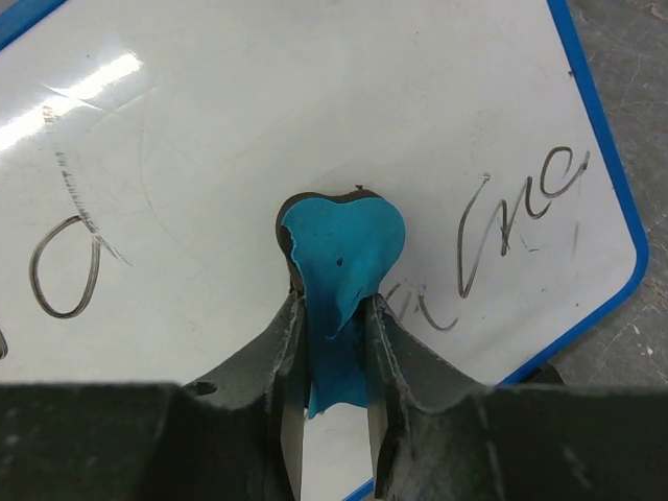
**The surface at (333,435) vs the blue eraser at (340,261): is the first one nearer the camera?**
Nope.

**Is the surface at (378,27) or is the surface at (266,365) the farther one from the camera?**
The surface at (378,27).

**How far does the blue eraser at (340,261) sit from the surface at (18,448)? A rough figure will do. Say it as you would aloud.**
One hundred four millimetres.

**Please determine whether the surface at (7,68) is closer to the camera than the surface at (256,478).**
Nope.

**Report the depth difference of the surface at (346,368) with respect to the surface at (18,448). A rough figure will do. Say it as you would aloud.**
One hundred millimetres.

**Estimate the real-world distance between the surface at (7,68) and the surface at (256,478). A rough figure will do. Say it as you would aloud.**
One hundred nineteen millimetres.

